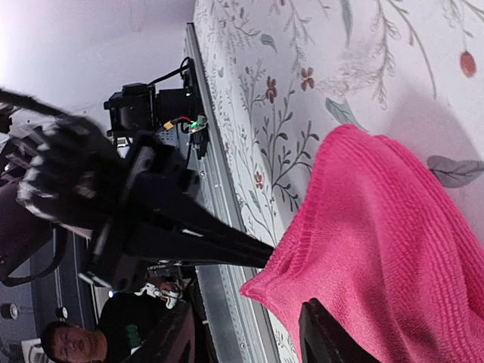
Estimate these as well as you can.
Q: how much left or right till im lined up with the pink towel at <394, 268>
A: Should be 0.044 m right.
